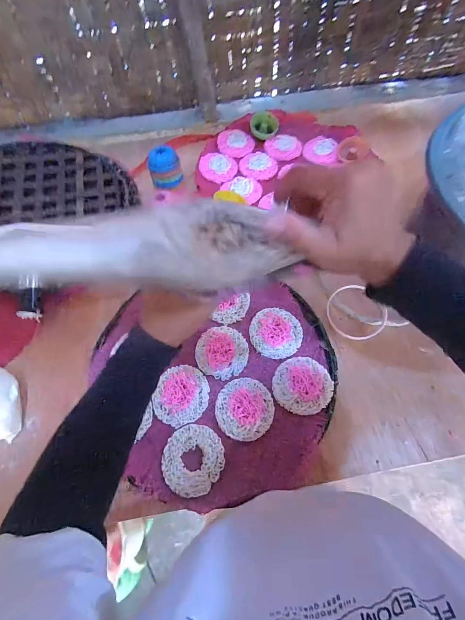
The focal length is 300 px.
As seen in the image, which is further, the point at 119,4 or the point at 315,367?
the point at 119,4

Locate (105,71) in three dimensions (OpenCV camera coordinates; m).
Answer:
(-0.313, -0.587, 0.734)

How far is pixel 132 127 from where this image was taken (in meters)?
0.837

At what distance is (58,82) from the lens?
2.405 ft

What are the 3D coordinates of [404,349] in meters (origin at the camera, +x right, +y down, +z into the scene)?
(0.262, 0.060, 0.454)

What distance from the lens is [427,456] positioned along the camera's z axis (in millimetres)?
389

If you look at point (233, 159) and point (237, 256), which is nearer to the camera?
point (237, 256)

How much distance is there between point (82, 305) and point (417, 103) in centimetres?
82.8

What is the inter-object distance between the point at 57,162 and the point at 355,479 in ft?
4.587

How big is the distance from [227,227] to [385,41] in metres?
0.930

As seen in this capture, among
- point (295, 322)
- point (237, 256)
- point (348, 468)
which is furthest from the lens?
point (295, 322)

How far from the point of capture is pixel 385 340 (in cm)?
45.7

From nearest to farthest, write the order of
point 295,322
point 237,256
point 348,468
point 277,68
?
point 237,256 < point 348,468 < point 295,322 < point 277,68

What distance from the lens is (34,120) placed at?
31.18 inches

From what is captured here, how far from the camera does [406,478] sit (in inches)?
46.26

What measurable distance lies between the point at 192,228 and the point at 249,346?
287 mm

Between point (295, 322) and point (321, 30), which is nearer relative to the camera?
point (295, 322)

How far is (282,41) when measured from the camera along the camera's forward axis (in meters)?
0.748

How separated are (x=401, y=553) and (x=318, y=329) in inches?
11.29

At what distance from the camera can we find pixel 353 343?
46.1 cm

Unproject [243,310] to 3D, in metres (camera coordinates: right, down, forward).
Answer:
(0.017, 0.000, 0.479)

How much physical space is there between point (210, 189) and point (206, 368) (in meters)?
0.365

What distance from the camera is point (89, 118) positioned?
0.820 meters
